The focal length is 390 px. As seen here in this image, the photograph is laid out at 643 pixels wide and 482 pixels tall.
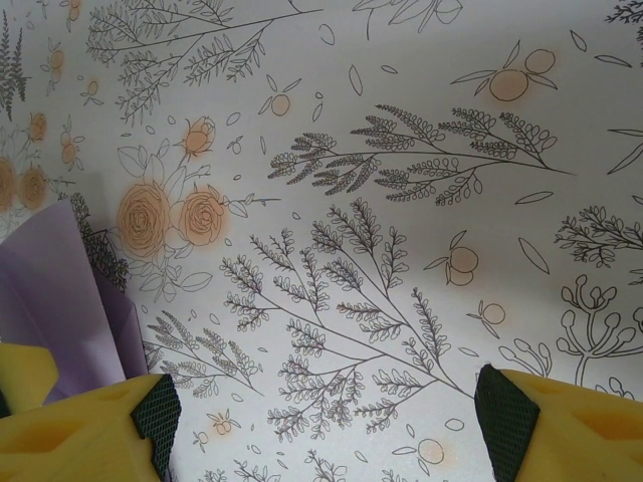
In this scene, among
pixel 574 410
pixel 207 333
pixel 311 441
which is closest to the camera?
pixel 574 410

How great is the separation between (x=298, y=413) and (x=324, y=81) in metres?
0.137

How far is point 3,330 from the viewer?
207mm

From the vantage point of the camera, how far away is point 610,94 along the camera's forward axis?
0.385 feet

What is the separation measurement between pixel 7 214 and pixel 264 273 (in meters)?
0.215

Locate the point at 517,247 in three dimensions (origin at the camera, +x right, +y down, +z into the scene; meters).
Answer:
(0.063, 0.002, 0.128)

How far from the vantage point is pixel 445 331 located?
0.138m

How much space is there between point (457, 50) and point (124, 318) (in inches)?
8.00

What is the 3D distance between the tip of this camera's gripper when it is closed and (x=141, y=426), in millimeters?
41

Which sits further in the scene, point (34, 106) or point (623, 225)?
point (34, 106)

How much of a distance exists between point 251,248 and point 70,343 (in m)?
0.119

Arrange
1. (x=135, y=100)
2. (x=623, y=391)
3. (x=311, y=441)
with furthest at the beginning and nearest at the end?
(x=135, y=100), (x=311, y=441), (x=623, y=391)

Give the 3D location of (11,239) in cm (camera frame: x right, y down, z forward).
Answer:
(-17.4, -0.1, 21.6)

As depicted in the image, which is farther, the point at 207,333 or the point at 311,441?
the point at 207,333

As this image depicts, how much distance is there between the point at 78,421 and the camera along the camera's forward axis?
6.9 centimetres

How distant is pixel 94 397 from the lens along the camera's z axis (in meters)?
0.076

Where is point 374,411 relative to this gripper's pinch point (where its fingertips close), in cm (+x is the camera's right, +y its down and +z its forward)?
(1.8, 2.9, 5.6)

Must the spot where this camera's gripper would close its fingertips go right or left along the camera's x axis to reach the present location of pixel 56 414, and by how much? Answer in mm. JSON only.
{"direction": "left", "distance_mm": 50}

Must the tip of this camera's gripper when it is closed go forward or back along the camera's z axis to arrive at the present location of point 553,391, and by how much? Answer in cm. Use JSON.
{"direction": "back", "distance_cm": 1.7}

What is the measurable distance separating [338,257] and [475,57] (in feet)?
0.285

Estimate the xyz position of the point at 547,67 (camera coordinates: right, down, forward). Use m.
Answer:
(0.072, -0.056, 0.125)

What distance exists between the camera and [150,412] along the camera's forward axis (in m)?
0.079

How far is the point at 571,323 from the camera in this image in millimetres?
121

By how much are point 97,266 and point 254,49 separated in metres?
0.148

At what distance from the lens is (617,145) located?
0.116 m

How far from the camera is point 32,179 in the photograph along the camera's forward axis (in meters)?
0.252

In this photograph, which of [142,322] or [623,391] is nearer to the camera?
[623,391]
